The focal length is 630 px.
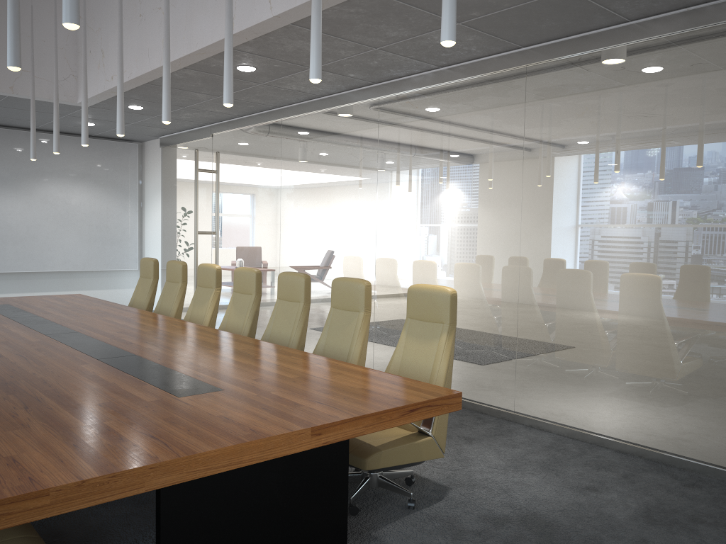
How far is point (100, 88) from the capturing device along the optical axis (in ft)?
26.3

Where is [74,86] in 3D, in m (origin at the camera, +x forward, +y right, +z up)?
(8.66, -3.98, 2.56)

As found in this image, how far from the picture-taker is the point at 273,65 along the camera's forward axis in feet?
21.6

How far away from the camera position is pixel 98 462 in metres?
2.31

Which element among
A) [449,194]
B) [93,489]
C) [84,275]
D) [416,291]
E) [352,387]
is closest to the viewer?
[93,489]

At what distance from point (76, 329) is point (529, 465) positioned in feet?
12.8

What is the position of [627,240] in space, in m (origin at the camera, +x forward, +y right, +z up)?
(5.13, 2.16, 0.26)

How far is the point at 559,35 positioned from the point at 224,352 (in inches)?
152

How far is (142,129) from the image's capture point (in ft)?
35.7

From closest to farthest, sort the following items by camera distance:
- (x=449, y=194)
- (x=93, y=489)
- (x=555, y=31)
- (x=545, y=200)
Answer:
(x=93, y=489) < (x=555, y=31) < (x=545, y=200) < (x=449, y=194)

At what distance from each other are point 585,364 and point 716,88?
239 cm

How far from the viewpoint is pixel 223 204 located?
33.0 feet

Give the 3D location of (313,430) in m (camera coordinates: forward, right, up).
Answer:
(2.80, -0.22, -0.71)

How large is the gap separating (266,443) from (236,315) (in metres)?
3.71

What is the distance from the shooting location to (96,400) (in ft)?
10.3

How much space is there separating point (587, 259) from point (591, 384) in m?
1.08

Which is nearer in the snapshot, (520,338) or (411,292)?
(411,292)

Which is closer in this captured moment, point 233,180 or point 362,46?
point 362,46

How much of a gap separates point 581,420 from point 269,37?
4.36m

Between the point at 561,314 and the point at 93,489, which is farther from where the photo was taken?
the point at 561,314

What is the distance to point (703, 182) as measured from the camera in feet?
15.4

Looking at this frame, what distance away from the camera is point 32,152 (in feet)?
26.4

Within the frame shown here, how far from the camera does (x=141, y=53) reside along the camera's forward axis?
23.0 feet
